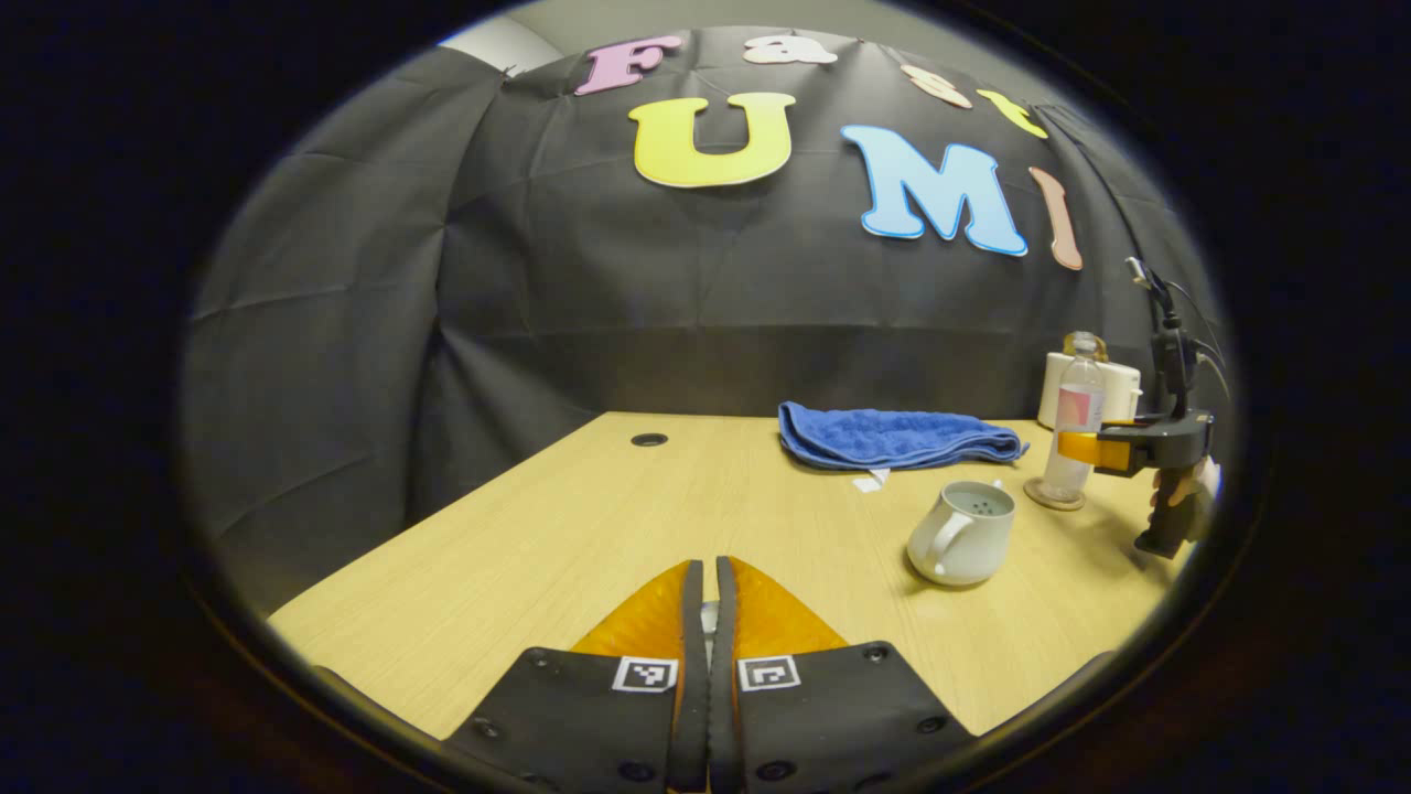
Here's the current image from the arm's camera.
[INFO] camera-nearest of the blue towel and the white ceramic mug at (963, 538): white ceramic mug
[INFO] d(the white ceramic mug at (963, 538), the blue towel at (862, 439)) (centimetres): 28
